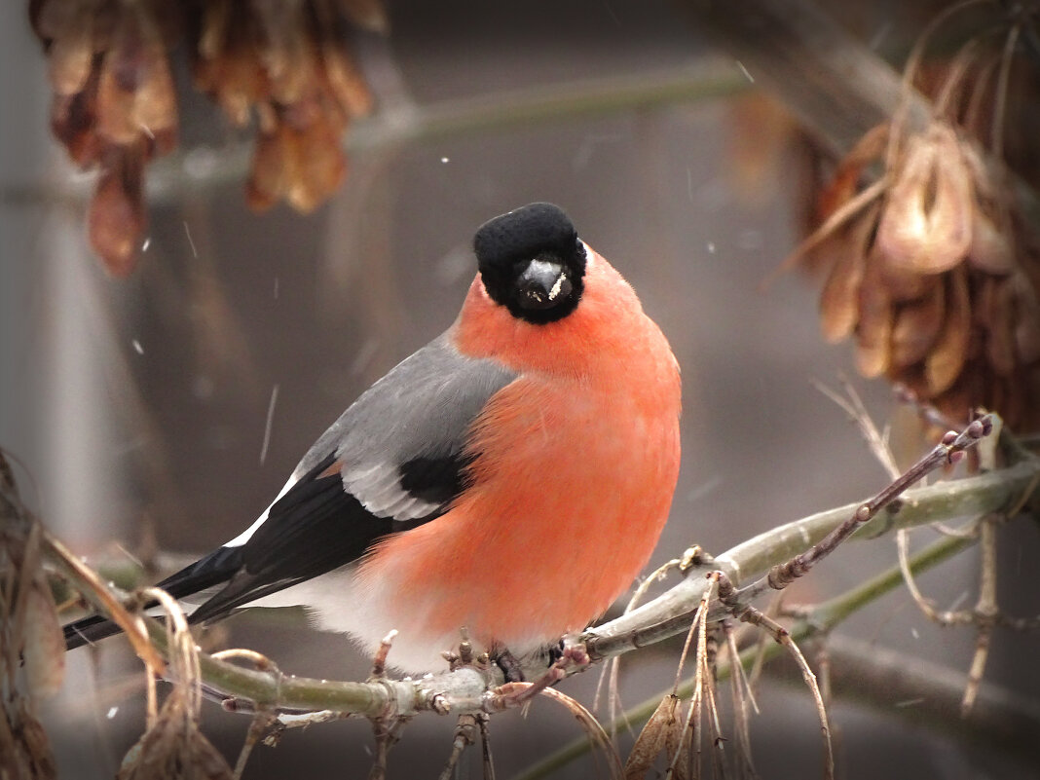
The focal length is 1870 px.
### Tell me the distance between the camera and the hanging seed pod at x=928, y=204. [inches]
About 17.7 inches

### Is point x=529, y=330 at less than 6 inches from the camera? Reply YES or NO.
NO

### How far would I have to move to get from point x=486, y=297 to the hanging seed pod at x=928, y=204 in a straight line? [inches]
About 4.6 inches

### Give me the depth of point x=486, y=297. [inches]
About 15.9 inches

### Given 30 inches, is point x=590, y=37 nearer the camera than that? Reply YES or NO.
YES

